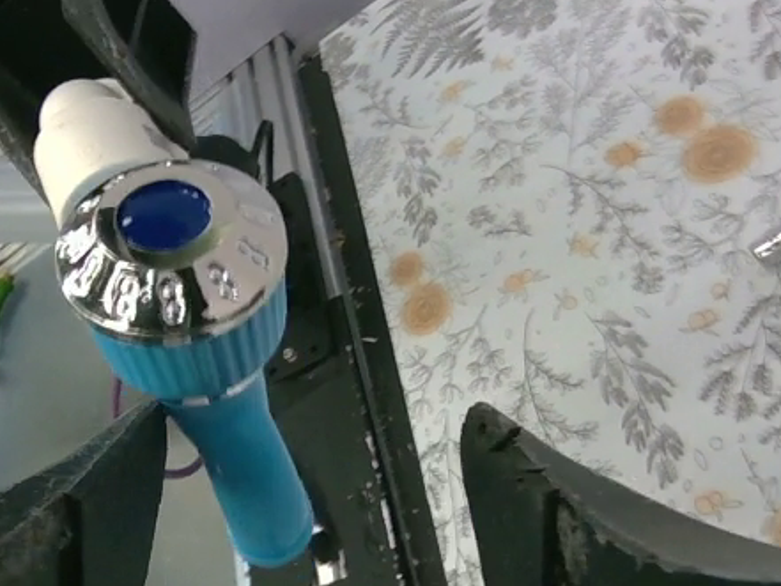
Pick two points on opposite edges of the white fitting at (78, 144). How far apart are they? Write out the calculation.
True size ≈ 3.3 cm
Edge pixels: (38, 167), (142, 110)
Size in the image = √((142 - 38)² + (167 - 110)²) = 119 px
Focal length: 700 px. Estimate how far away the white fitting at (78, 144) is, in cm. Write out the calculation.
Depth = focal length · true size / size in the image = 700 · 3.3 / 119 = 19.4 cm
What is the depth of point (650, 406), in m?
0.375
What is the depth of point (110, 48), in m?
0.205
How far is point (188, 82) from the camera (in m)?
0.236
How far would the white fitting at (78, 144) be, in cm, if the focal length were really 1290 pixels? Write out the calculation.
Depth = focal length · true size / size in the image = 1290 · 3.3 / 119 = 35.8 cm
